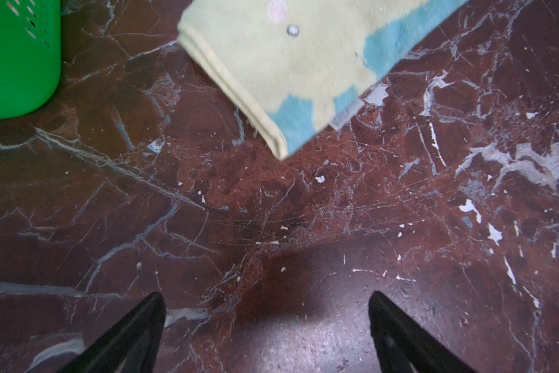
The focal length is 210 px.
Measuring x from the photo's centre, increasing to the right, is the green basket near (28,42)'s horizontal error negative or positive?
negative
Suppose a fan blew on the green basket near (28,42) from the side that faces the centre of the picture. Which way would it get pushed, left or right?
left
